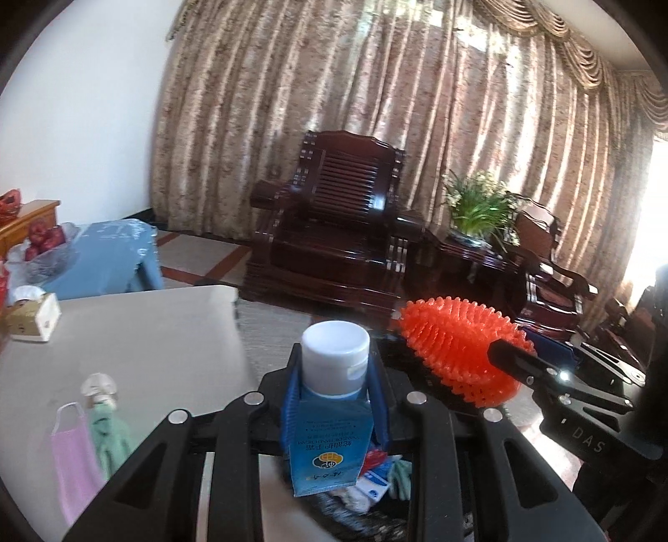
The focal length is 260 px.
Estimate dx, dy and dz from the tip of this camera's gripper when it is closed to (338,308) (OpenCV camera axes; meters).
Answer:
(0.025, 0.104, 1.287)

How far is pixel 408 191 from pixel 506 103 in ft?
4.05

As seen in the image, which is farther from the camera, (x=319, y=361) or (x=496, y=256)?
(x=496, y=256)

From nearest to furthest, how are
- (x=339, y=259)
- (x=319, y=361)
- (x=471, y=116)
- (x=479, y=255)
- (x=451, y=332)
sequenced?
(x=319, y=361), (x=451, y=332), (x=339, y=259), (x=479, y=255), (x=471, y=116)

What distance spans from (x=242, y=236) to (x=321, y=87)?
52.56 inches

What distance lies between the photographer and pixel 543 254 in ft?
5.32

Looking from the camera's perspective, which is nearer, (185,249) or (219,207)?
(185,249)

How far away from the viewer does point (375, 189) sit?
1.61m

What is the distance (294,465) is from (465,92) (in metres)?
2.26

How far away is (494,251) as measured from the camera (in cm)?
144.0

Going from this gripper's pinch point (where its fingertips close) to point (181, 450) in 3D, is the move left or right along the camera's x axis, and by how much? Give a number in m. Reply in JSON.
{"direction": "left", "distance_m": 0.041}

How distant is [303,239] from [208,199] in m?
1.18

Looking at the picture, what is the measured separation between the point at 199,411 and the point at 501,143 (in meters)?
2.35

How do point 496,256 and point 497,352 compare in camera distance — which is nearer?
point 497,352

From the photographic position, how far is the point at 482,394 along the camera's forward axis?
13.5 centimetres

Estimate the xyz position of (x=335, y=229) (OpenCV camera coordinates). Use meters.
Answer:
(0.009, -0.340, 1.583)

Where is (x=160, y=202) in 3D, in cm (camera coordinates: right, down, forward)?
(-163.6, -76.4, 192.2)

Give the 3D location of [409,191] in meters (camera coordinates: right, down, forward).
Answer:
(0.549, -0.669, 1.728)

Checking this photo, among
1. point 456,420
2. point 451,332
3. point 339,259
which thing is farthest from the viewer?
point 339,259

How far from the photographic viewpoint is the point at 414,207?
181.5 centimetres

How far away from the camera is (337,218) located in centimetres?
166.5

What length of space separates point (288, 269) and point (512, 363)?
3.841 ft

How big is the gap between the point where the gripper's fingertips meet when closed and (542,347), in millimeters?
156

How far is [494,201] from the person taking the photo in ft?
3.93

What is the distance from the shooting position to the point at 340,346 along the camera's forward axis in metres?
0.09

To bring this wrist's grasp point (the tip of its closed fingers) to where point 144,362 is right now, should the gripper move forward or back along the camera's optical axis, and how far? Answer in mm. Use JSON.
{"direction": "forward", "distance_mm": 151}

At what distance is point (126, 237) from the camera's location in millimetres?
634
